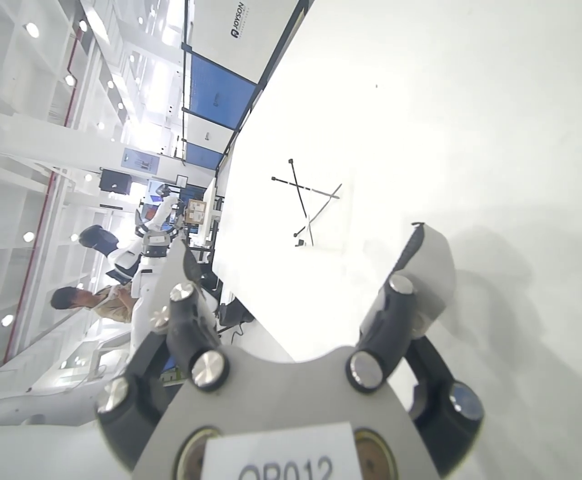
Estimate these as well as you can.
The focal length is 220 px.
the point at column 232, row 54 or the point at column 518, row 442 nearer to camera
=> point at column 518, row 442
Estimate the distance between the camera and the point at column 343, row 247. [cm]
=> 20
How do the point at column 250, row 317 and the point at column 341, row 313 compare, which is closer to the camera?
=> point at column 341, row 313
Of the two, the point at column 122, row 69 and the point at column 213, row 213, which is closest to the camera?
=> point at column 213, row 213
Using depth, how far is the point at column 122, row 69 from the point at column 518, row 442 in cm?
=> 753
